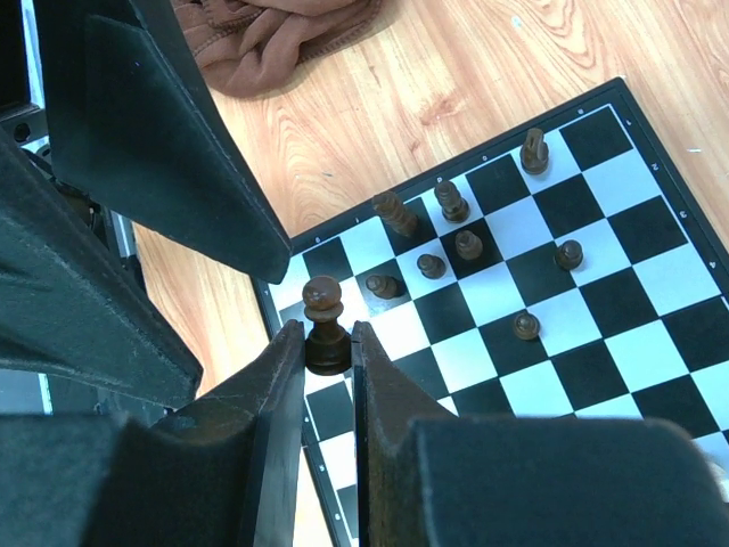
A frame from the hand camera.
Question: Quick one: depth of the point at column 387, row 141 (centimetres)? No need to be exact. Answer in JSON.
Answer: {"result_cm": 36}

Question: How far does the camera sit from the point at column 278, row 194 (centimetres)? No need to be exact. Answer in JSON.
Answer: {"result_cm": 39}

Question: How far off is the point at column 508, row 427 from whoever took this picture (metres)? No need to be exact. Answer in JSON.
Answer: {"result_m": 0.03}

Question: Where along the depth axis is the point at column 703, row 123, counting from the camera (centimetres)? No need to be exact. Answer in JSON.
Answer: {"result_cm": 30}

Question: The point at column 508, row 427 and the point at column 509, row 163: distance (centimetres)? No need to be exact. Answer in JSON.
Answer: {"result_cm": 30}

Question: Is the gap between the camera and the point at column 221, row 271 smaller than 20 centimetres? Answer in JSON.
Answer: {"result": false}

